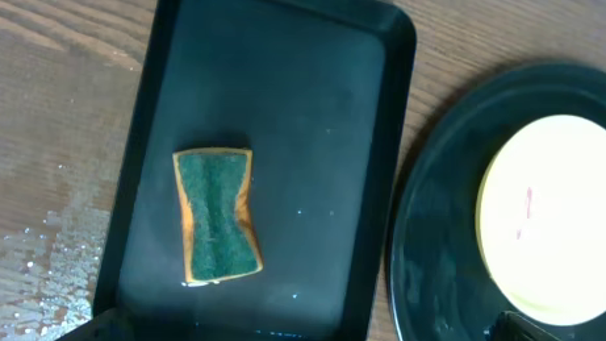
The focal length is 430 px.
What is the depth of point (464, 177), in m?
0.376
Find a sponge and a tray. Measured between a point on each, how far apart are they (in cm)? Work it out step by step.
Sponge: at (222, 258), depth ≈ 29.3 cm
Tray: at (280, 55), depth ≈ 33.7 cm
Gap across the image ≈ 15.6 cm
Depth gap = 33.7 - 29.3 = 4.4 cm
Total distance = √(gap across the image² + depth gap²) = √(15.6² + 4.4²) = 16.2 cm
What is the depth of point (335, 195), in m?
0.346
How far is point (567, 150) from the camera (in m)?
0.394
